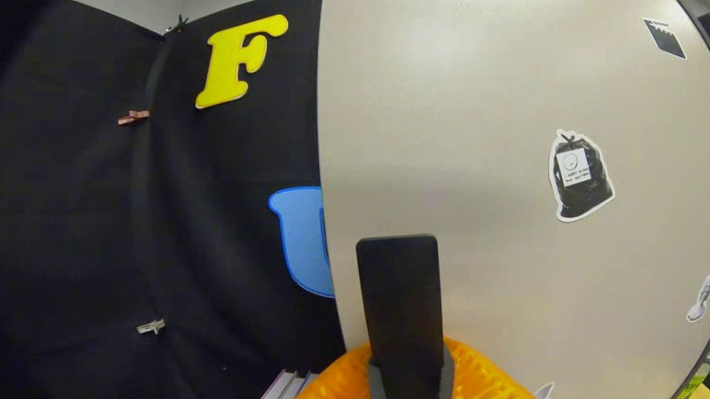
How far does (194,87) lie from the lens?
0.76 metres

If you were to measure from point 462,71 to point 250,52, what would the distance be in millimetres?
778

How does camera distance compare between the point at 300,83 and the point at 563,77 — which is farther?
the point at 300,83

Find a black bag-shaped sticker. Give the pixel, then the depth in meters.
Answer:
(581,176), 0.147 meters

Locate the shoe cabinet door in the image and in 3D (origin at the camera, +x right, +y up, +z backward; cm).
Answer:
(499, 146), at (8.3, 3.7, -15.8)

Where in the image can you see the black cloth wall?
(95, 238)

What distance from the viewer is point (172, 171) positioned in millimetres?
739

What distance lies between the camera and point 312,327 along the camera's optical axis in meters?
0.67

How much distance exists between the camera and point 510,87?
0.506ft

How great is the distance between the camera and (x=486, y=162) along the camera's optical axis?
160mm

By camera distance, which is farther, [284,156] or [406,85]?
[284,156]

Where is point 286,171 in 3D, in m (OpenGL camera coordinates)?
(-0.164, 0.076, -0.700)

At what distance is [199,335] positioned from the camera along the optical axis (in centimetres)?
71.9

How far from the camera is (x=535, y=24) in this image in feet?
0.48

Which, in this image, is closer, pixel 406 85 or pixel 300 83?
pixel 406 85

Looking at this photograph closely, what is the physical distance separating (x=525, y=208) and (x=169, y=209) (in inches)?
33.64

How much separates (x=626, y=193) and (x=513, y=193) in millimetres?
88

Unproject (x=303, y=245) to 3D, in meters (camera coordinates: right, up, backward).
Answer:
(-0.115, -0.115, -0.653)

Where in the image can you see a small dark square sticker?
(664, 37)

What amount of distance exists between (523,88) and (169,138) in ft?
2.94

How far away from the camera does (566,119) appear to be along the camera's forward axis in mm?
147
